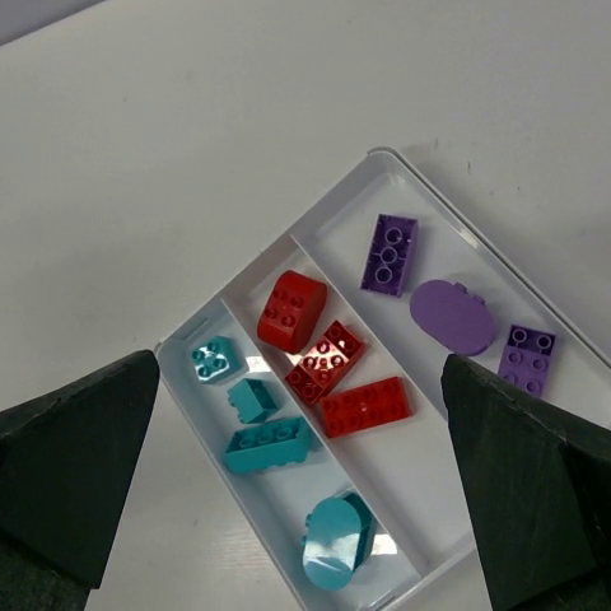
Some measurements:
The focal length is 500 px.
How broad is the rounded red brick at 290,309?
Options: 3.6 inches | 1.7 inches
1.7 inches

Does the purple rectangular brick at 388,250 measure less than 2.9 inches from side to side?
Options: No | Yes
Yes

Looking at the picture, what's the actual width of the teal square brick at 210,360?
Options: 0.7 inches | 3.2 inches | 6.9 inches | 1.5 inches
1.5 inches

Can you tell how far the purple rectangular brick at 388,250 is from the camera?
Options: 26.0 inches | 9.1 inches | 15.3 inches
15.3 inches

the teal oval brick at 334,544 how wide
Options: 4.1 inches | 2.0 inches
2.0 inches

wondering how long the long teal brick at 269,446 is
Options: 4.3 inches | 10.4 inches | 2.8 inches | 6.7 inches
2.8 inches

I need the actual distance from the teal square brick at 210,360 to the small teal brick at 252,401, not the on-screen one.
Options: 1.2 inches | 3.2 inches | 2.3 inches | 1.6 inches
2.3 inches

